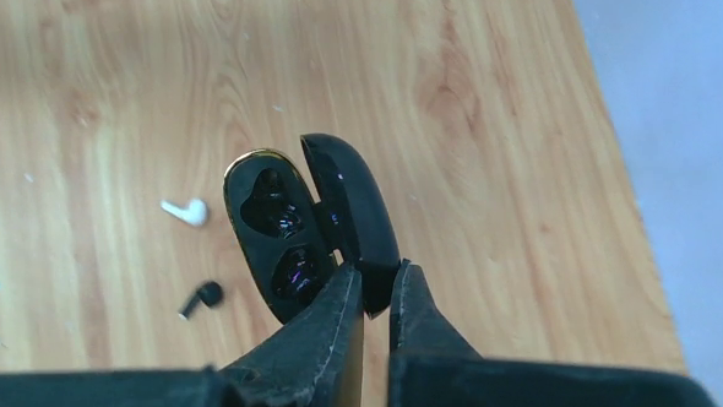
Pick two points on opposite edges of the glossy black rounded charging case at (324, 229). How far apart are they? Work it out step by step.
Real size ≈ 4.0 cm
Opposite edges: (244, 256), (385, 209)
Apparent size = sqrt((385 - 244)^2 + (256 - 209)^2) = 149 px
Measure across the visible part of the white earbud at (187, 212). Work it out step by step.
Real size ≈ 2.7 cm
Opposite edges: (168, 212), (207, 212)
Apparent size = 207 - 168 = 39 px
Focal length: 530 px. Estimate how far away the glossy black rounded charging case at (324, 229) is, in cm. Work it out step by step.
Distance from the camera = focal length * real size / apparent size = 530 * 4.0 / 149 = 14.2 cm
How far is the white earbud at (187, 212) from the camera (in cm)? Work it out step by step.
Distance from the camera = focal length * real size / apparent size = 530 * 2.7 / 39 = 36.7 cm
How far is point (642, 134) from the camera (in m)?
0.448
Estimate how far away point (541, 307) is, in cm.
42.0
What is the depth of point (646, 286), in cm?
44.7
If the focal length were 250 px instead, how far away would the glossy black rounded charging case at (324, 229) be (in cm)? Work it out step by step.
Distance from the camera = focal length * real size / apparent size = 250 * 4.0 / 149 = 6.7 cm
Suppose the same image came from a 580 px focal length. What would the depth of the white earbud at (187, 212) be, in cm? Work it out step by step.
Distance from the camera = focal length * real size / apparent size = 580 * 2.7 / 39 = 40.2 cm
